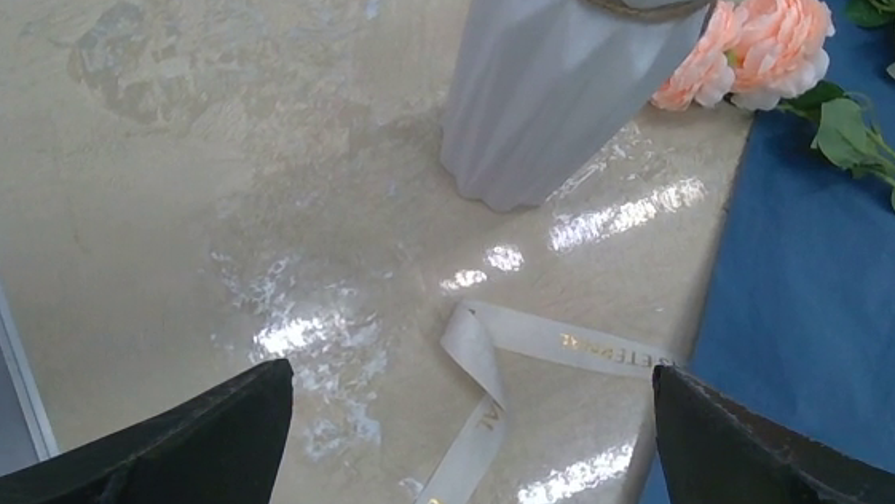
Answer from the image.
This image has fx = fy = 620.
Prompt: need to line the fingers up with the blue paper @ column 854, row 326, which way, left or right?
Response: right

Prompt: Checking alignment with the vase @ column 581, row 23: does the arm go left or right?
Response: Right, that's it.

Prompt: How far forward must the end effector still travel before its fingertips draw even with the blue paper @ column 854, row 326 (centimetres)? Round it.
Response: Estimated 17 cm.

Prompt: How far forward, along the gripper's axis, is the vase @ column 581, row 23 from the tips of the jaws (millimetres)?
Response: About 98 mm along the axis.

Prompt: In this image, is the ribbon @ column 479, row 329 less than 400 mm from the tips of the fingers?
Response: yes

